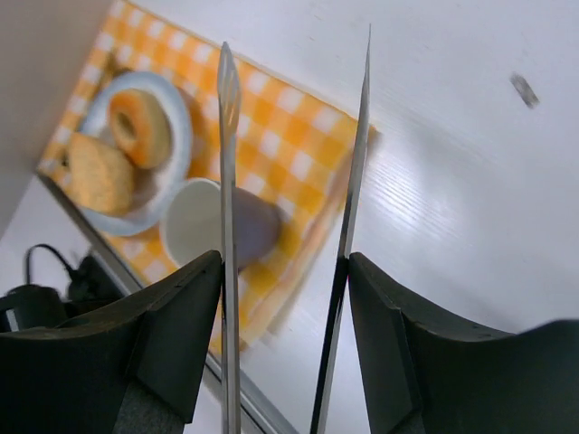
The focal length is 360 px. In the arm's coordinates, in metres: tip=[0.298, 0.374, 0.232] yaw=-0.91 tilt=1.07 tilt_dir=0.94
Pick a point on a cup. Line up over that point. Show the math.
Cup: pixel (192, 219)
Spot straight below the gripper: (391, 262)
Gap right in the picture ≈ -0.170 m
Gap up in the picture ≈ 0.040 m
Picture right, in the arm's axes = (cos(yaw), sin(yaw)) = (cos(-0.91), sin(-0.91)) = (0.614, -0.790)
Picture up, in the arm's axes = (-sin(yaw), cos(yaw)) = (0.790, 0.614)
Move = gap right × picture right + gap up × picture up = -0.170 × (0.614, -0.790) + 0.040 × (0.790, 0.614) = (-0.073, 0.159) m
New position = tip + move = (0.298, 0.374) + (-0.073, 0.159) = (0.225, 0.533) m
Distance to move = √((-0.073)² + 0.159²) = 0.175 m
Lined up to begin with (within 0.02 m)? 0.175 ≥ 0.02, so no
